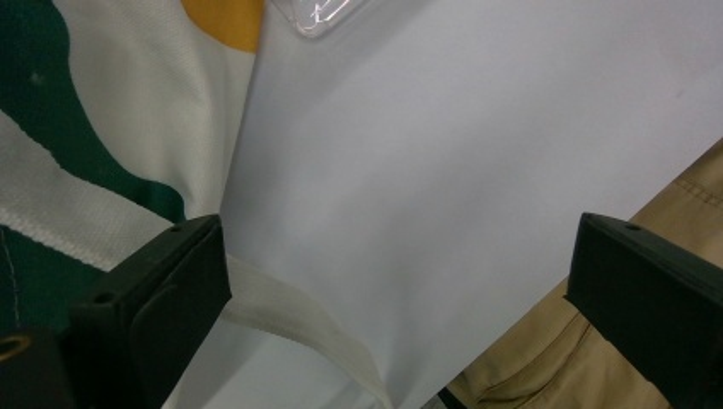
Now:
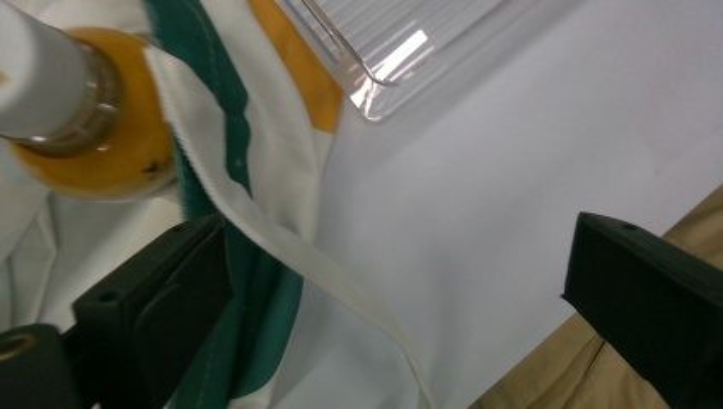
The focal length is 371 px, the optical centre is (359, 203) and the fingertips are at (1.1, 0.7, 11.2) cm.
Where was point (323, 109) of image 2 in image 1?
[235, 18]
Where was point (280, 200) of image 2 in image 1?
[162, 144]
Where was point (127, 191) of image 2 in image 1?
out of view
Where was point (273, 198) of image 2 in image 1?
[151, 142]
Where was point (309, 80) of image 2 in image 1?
out of view
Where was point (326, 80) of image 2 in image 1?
out of view
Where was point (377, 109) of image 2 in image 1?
[314, 18]
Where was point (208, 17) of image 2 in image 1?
out of view
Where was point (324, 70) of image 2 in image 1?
out of view
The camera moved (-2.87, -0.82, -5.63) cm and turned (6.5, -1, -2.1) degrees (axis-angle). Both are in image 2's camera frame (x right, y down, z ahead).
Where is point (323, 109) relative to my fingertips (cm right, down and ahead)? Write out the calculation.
Match in image 1: (235, 18)
Lens distortion: small
Corrected for the turn = (235, 18) rotated by (-6.5, 1, 2.1) degrees = (254, 65)
Disparity in x = 254 − 323 = -69 px
Pixels from centre = 254 − 359 = -105 px
Depth = (focal length × move right − pixels from centre × move ahead) / disparity = (371 × (-2.87) − (-105) × (-5.63)) / (-69) = (-1064.77 − 591.15) / (-69) = -1655.92 / (-69) = 24.0 cm
Right of the camera = (x − centre x) × depth / focal length = (323 − 359) × 24.0 / 371 = -2.3 cm
Down from the camera = (y − centre y) × depth / focal length = (109 − 203) × 24.0 / 371 = -6.1 cm
From the fingertips = (right, down, depth) − fingertips = (-2.3, -6.1, 24.0) − (1.1, 0.7, 11.2) = (-3.4, -6.8, 12.8) cm
Would the fingertips close on that exact spot? no
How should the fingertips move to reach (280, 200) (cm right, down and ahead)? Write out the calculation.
Match in image 1: (162, 144)
Lens distortion: small
Corrected for the turn = (162, 144) rotated by (-6.5, 1, 2.1) degrees = (174, 180)
Disparity in x = 174 − 280 = -106 px
Pixels from centre = 174 − 359 = -185 px
Depth = (focal length × move right − pixels from centre × move ahead) / disparity = (371 × (-2.87) − (-185) × (-5.63)) / (-106) = (-1064.77 − 1041.55) / (-106) = -2106.32 / (-106) = 19.9 cm
Right of the camera = (x − centre x) × depth / focal length = (280 − 359) × 19.9 / 371 = -4.2 cm
Down from the camera = (y − centre y) × depth / focal length = (200 − 203) × 19.9 / 371 = -0.2 cm
From the fingertips = (right, down, depth) − fingertips = (-4.2, -0.2, 19.9) − (1.1, 0.7, 11.2) = (-5.3, -0.9, 8.7) cm
Would the fingertips close on that exact spot? no
